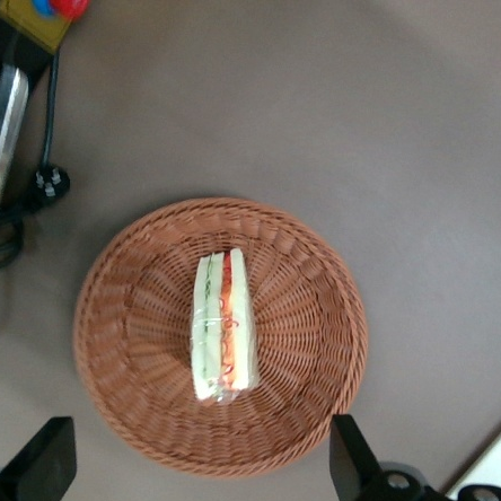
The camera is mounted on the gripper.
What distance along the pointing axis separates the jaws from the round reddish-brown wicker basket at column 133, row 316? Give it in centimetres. 30.9 centimetres
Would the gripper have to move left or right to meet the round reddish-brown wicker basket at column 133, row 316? left
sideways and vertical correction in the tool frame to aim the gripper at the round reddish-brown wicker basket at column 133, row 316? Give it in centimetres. left by 12.3 centimetres, down by 4.2 centimetres
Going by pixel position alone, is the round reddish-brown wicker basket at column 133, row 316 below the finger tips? no
